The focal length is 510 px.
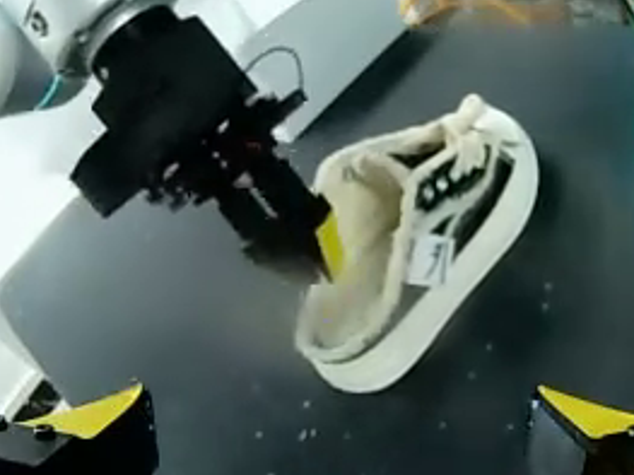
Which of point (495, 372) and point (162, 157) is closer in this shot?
point (162, 157)

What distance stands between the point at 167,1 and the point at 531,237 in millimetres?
300

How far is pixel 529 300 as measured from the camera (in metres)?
0.325

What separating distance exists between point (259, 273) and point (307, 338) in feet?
0.499

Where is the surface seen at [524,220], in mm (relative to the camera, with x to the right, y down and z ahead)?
(156, -12, 362)

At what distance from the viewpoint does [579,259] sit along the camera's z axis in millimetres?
327

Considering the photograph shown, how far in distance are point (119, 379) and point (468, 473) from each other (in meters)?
0.328

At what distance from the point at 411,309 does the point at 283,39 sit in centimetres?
38.6

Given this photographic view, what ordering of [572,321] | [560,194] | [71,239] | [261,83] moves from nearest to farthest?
[572,321] < [560,194] < [261,83] < [71,239]

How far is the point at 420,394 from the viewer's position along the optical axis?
313 millimetres

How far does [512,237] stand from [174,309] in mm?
316

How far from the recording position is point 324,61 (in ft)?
2.049

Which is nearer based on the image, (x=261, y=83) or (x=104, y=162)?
(x=104, y=162)

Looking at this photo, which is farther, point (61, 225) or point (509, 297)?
point (61, 225)

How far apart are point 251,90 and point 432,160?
0.127 m

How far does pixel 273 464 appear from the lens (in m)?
0.319

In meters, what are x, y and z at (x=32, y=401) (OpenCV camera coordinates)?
(-1.065, 0.614, 1.620)

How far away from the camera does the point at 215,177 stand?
29.2cm

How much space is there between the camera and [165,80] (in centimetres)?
24.6

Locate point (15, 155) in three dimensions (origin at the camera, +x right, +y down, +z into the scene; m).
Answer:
(-0.975, -0.254, 1.424)

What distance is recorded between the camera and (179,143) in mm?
250

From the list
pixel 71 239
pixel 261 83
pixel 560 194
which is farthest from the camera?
pixel 71 239

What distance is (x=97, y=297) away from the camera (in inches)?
22.03
